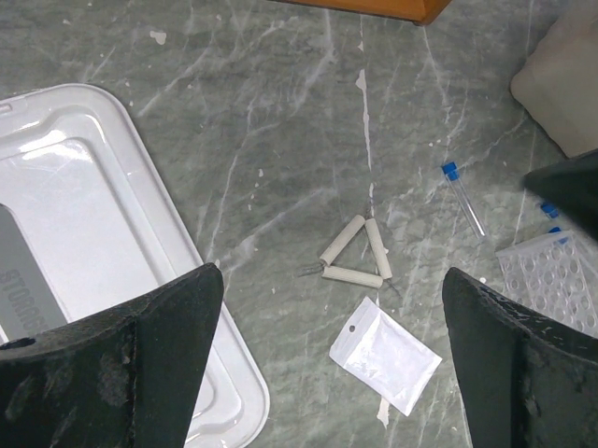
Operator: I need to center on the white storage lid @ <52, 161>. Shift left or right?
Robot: Left
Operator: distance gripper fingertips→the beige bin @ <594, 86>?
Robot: 36 cm
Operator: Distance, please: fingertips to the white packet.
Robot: 22 cm
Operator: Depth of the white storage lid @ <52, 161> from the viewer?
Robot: 27 cm
